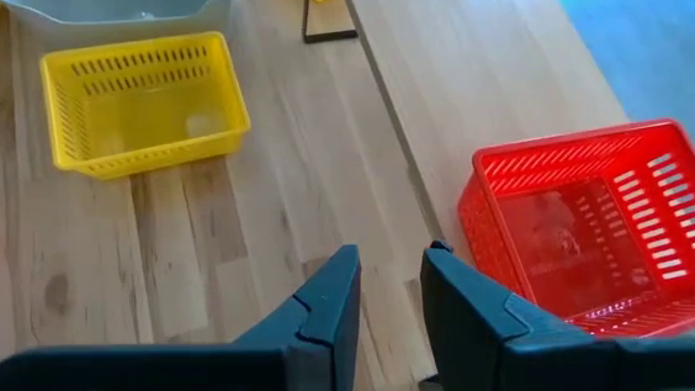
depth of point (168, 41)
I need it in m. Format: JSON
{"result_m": 0.379}
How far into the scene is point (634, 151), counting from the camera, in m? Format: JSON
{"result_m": 0.264}
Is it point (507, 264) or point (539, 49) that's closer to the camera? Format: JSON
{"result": "point (507, 264)"}
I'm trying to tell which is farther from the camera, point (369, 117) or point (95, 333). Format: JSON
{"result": "point (369, 117)"}
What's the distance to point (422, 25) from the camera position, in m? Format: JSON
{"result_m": 0.323}
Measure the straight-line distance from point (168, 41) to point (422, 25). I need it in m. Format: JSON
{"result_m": 0.237}
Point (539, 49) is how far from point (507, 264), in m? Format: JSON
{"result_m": 0.222}
